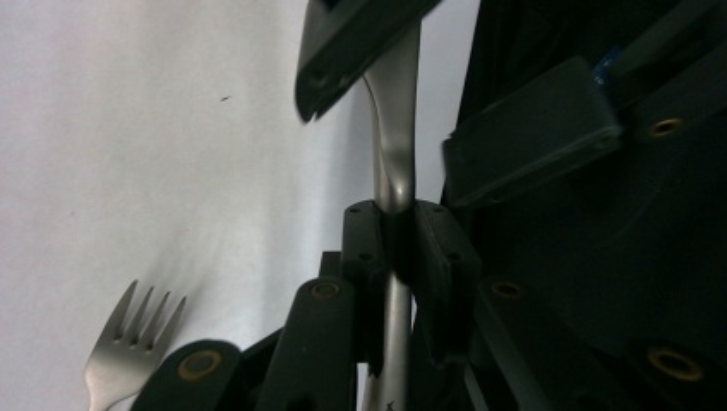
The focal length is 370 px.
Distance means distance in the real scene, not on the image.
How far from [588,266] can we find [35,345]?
0.253 metres

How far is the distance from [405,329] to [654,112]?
73 millimetres

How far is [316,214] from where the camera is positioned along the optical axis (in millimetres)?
157

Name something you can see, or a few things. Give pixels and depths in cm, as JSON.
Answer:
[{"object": "fork", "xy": [127, 341], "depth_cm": 14.1}]

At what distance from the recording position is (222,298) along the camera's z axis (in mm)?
151

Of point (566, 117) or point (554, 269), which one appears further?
point (554, 269)

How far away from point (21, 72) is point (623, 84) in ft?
0.576

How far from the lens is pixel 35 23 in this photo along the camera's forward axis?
12.3cm

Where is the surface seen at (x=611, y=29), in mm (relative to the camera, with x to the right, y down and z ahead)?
(138, -98, 205)

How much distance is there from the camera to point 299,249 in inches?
6.17

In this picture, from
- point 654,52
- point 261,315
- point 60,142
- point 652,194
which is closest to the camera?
point 654,52

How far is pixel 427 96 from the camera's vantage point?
0.538ft

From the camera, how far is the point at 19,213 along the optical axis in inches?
5.04

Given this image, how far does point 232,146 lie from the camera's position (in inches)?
5.68

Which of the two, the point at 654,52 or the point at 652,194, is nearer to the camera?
the point at 654,52

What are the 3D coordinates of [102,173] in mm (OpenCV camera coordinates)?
(-94, -12, 133)

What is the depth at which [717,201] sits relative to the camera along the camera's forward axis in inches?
7.80

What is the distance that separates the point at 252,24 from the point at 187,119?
0.043m
